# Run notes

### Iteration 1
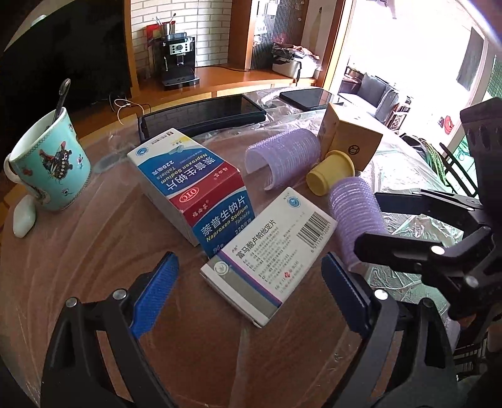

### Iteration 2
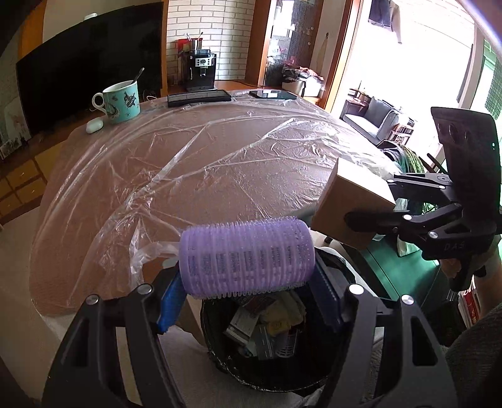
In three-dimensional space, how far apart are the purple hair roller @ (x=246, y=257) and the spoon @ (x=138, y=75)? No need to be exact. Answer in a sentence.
From the purple hair roller @ (x=246, y=257) to the spoon @ (x=138, y=75) it is 43 centimetres.
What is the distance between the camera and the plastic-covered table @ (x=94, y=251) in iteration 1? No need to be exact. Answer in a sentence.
Measured from the camera, the plastic-covered table @ (x=94, y=251) in iteration 1 is 11 centimetres away.
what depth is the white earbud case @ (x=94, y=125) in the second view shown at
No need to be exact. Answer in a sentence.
The photo places the white earbud case @ (x=94, y=125) in the second view shown at a depth of 29 centimetres.
